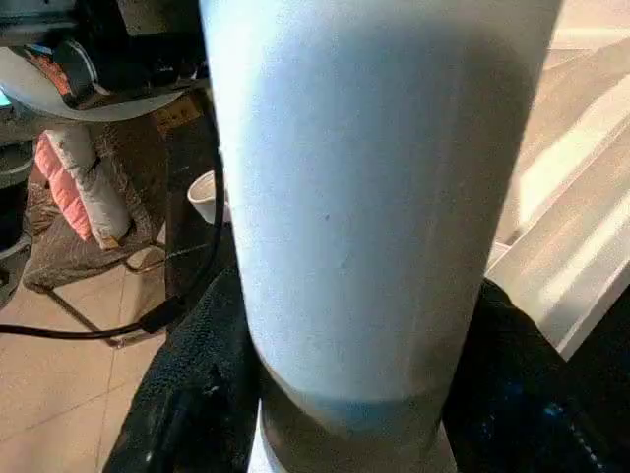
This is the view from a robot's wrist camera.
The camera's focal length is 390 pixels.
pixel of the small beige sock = Not found.
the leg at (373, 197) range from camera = 1.9 inches.
